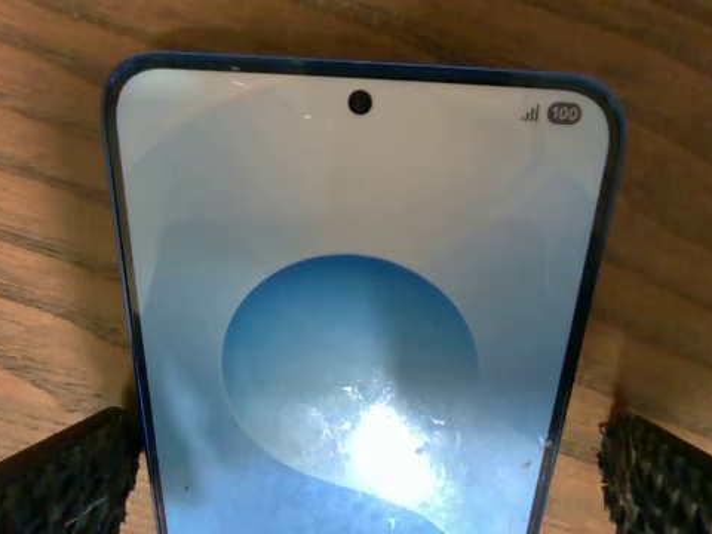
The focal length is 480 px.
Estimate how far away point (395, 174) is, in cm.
7.1
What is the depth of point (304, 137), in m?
0.07
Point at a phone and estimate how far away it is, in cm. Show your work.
Pixel: (362, 202)
Edge pixels: (126, 293), (591, 293)
Span in the image = 591 - 126 = 465 px
Actual span ≈ 7.5 cm
Depth = focal length * actual span / span in the image = 480 * 7.5 / 465 = 7.7 cm
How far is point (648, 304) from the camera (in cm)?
8.6
